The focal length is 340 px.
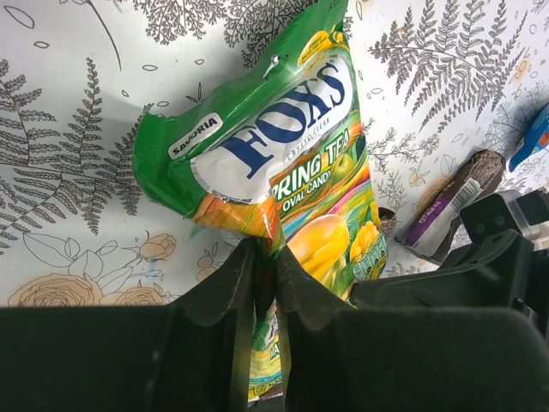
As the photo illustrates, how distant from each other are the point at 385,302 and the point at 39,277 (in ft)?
0.569

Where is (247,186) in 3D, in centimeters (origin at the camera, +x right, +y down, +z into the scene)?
(-0.7, -0.7, 11.2)

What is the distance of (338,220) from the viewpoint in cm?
17.5

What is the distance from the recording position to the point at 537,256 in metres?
0.204

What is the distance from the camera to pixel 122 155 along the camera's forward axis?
5.88 inches

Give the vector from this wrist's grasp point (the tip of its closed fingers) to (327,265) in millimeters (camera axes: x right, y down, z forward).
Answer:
(32, 11, 25)

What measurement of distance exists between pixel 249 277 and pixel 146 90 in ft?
0.300

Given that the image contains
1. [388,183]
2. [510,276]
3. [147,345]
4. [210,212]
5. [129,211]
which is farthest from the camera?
[388,183]

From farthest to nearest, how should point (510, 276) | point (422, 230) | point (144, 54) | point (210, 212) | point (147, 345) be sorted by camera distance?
point (422, 230) → point (510, 276) → point (144, 54) → point (210, 212) → point (147, 345)

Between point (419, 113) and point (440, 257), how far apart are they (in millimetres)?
131

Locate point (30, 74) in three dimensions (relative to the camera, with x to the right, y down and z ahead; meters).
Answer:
(-0.086, -0.049, 0.120)

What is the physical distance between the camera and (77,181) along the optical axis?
0.477 feet

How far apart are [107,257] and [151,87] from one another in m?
0.088

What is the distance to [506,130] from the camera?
299 millimetres

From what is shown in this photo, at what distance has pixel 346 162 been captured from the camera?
167 mm

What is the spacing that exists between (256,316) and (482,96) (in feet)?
0.817

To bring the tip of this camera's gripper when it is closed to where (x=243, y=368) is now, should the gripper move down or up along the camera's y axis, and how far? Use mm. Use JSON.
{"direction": "down", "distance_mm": 26}

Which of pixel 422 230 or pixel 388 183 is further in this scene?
pixel 422 230

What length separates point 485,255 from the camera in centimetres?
20.5

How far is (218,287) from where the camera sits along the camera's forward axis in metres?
0.092

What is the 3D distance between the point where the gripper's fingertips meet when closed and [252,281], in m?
0.026

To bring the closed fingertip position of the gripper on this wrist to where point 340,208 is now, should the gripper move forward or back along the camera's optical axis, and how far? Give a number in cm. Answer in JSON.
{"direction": "forward", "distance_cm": 2.5}

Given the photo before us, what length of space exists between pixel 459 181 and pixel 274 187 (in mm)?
227

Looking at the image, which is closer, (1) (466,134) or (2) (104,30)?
(2) (104,30)

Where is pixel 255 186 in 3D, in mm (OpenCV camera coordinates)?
(-4, -8, 113)

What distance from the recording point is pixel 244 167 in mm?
114
